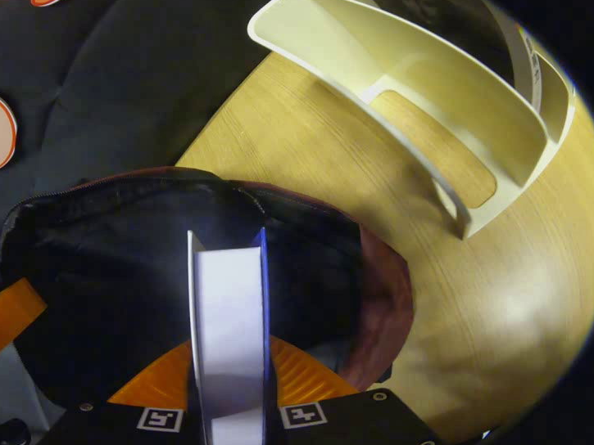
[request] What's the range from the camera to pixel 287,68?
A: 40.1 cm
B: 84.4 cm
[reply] A
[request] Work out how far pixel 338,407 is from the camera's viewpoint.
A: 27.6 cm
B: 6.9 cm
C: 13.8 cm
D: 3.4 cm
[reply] B
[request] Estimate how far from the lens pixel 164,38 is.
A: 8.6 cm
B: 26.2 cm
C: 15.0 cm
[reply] B
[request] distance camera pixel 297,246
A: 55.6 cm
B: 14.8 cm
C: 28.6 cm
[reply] C
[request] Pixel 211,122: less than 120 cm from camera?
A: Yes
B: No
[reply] A
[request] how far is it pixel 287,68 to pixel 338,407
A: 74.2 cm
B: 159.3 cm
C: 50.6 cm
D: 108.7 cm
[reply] C
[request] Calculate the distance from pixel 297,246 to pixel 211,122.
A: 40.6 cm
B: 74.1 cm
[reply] A
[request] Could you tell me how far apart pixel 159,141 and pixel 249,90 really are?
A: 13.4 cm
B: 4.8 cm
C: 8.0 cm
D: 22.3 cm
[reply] D
